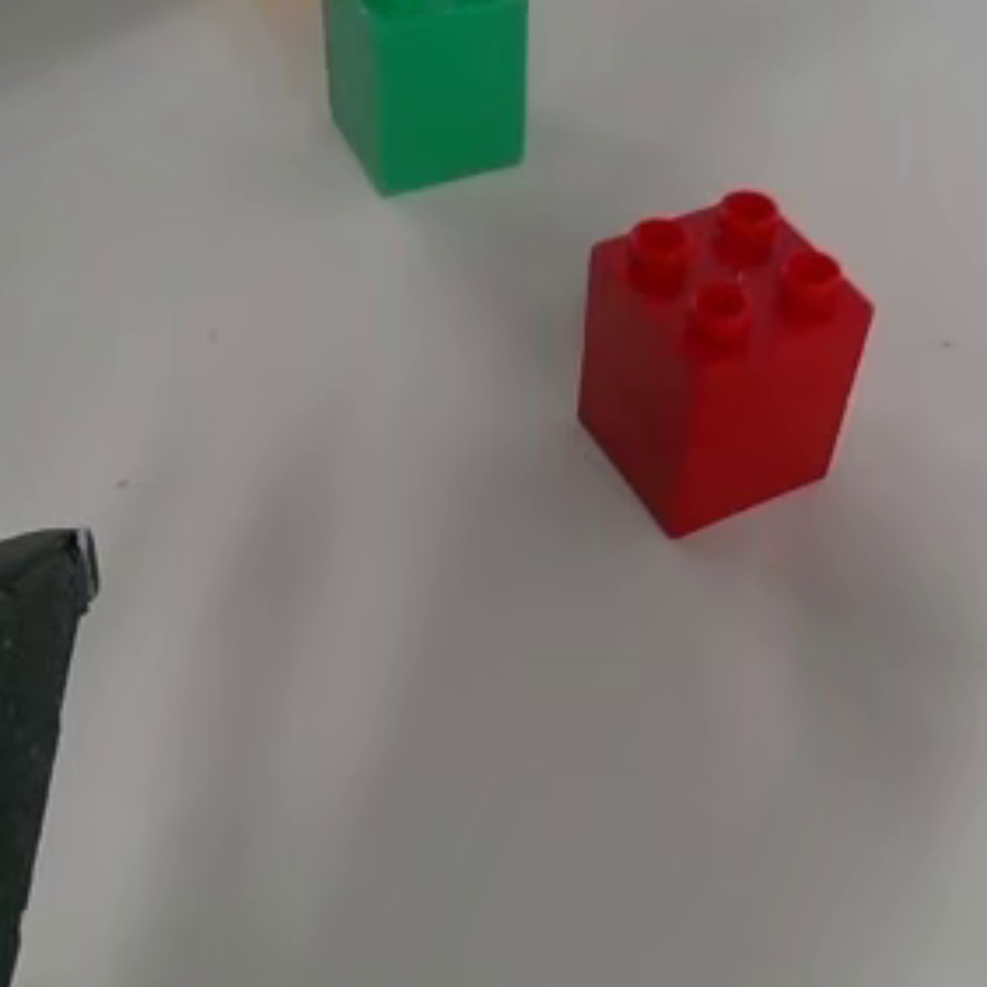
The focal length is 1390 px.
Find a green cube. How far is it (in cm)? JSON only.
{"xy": [425, 8], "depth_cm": 24.7}
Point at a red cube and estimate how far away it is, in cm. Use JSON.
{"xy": [726, 330], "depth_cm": 18.4}
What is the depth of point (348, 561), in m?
0.20
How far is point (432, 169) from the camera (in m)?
0.27
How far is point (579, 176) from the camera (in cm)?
27.2
